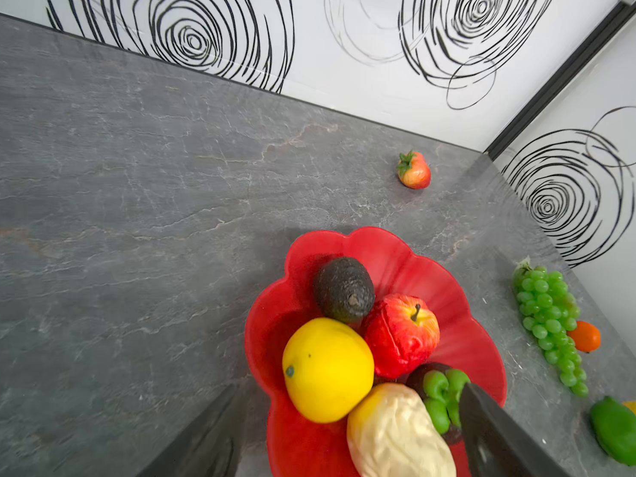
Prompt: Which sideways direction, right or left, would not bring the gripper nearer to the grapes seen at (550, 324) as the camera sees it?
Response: Left.

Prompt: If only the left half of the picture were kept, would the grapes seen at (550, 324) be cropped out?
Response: Yes.

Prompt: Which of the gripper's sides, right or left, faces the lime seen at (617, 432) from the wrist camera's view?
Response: Right.

